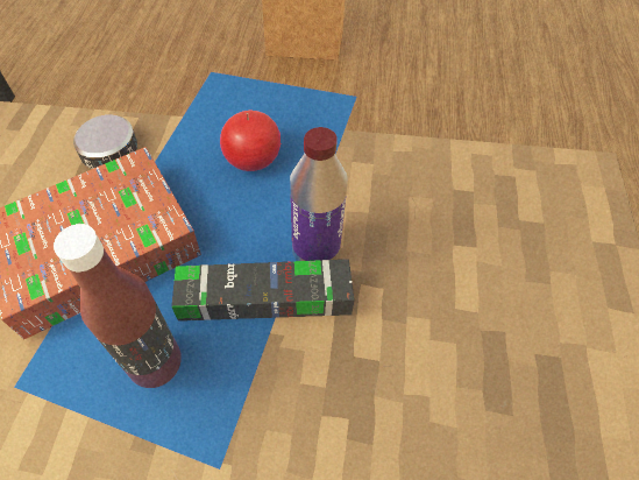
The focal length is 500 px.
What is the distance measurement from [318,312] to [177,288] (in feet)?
0.513

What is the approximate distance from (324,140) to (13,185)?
478mm

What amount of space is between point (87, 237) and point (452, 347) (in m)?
0.385

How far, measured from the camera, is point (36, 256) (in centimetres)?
52.8

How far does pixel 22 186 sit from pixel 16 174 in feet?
0.097

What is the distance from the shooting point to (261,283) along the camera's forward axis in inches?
21.26

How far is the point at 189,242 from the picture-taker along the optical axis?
22.35 inches

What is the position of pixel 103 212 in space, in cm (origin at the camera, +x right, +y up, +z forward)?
(-25.7, 3.2, 56.5)

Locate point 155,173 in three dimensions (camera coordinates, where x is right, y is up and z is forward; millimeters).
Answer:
(-205, 84, 602)

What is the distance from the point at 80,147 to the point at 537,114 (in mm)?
1623

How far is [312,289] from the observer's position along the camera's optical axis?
0.538 m

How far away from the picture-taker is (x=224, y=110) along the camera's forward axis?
746 millimetres

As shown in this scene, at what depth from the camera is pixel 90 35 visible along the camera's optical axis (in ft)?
6.871

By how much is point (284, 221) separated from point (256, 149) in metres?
0.098

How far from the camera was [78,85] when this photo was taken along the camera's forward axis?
1.903m

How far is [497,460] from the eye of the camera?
489 millimetres

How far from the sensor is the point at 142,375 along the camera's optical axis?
0.475 meters

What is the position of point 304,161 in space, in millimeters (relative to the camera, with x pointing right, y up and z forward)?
(-15, 74, 475)
